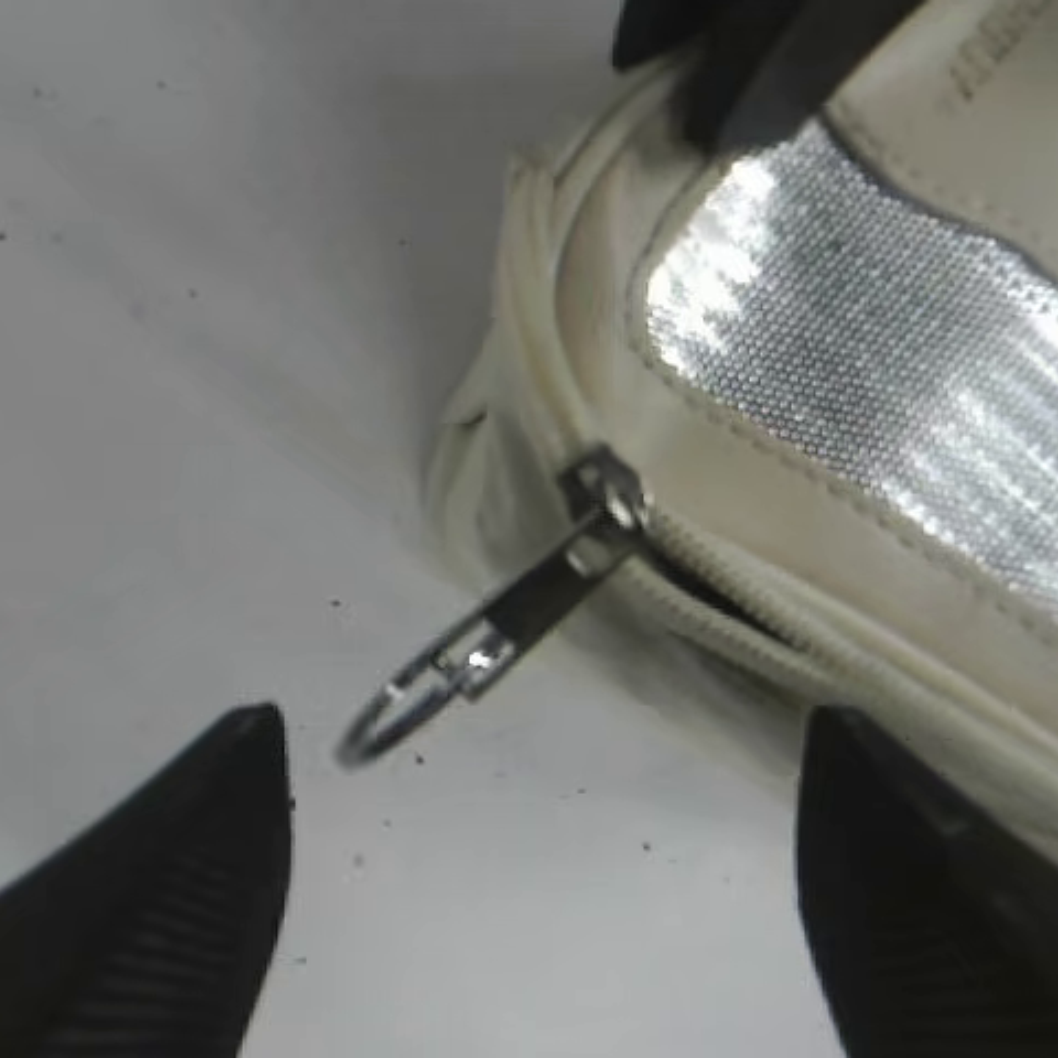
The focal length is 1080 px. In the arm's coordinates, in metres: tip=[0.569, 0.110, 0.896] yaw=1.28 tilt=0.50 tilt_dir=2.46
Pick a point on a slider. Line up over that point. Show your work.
Slider: pixel (600, 497)
Going straight down, the gripper lands at: (411, 681)
Offset right in the image ~ 0.005 m
Offset up in the image ~ 0.031 m
Image right, in the arm's axes = (cos(yaw), sin(yaw)) = (cos(1.28), sin(1.28)) = (0.287, 0.958)
Image up, in the arm's axes = (-sin(yaw), cos(yaw)) = (-0.958, 0.287)
Move = offset right * image right + offset up * image up = 0.005 * (0.287, 0.958) + 0.031 * (-0.958, 0.287) = (-0.028, 0.014) m
New position = tip + move = (0.569, 0.110) + (-0.028, 0.014) = (0.541, 0.124) m
Distance to move = sqrt((-0.028)**2 + 0.014**2) = 0.031 m
Already lined up (within 0.02 m)? 0.031 >= 0.02, so no
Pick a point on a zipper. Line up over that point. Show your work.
Zipper: pixel (759, 620)
Going straight down, the gripper lands at: (411, 681)
Offset right in the image ~ 0.025 m
Offset up in the image ~ 0.018 m
Image right, in the arm's axes = (cos(yaw), sin(yaw)) = (cos(1.28), sin(1.28)) = (0.287, 0.958)
Image up, in the arm's axes = (-sin(yaw), cos(yaw)) = (-0.958, 0.287)
Move = offset right * image right + offset up * image up = 0.025 * (0.287, 0.958) + 0.018 * (-0.958, 0.287) = (-0.010, 0.029) m
New position = tip + move = (0.569, 0.110) + (-0.010, 0.029) = (0.559, 0.139) m
Distance to move = sqrt((-0.010)**2 + 0.029**2) = 0.031 m
Already lined up (within 0.02 m)? 0.031 >= 0.02, so no
